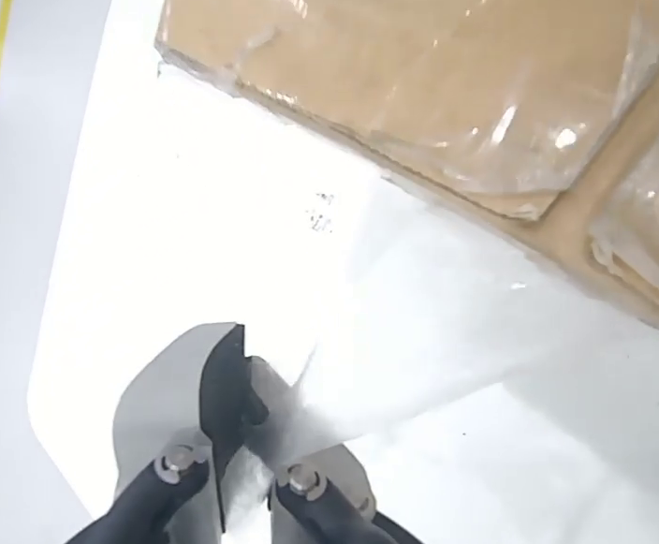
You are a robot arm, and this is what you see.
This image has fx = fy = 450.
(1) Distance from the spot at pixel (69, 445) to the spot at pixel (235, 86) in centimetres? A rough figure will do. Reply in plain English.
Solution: Straight-line distance, the spot at pixel (235, 86) to the spot at pixel (69, 445): 48cm.
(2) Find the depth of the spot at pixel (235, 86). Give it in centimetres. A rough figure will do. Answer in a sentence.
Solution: The spot at pixel (235, 86) is at a depth of 12cm.
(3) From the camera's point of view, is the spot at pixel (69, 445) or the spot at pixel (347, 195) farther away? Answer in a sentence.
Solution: Comparing the spot at pixel (69, 445) and the spot at pixel (347, 195), the more distant object is the spot at pixel (69, 445).
